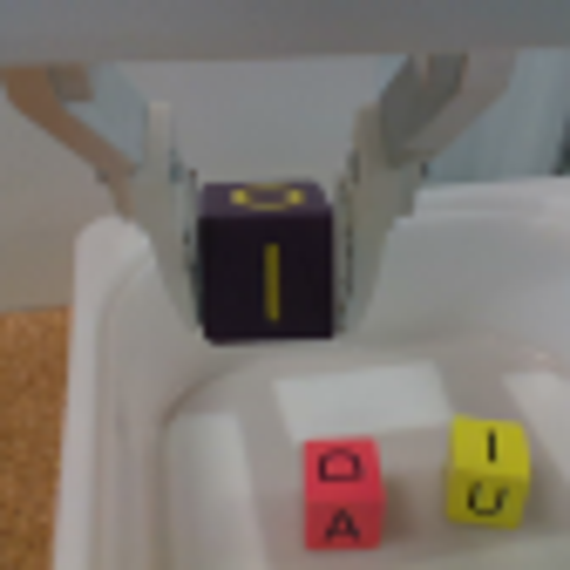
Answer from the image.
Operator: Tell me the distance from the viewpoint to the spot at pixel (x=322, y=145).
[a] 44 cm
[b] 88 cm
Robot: a
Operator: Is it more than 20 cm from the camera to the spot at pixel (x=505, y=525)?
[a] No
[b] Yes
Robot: b
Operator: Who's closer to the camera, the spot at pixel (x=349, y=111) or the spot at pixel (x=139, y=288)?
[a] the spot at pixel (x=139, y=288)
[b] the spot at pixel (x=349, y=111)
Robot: a
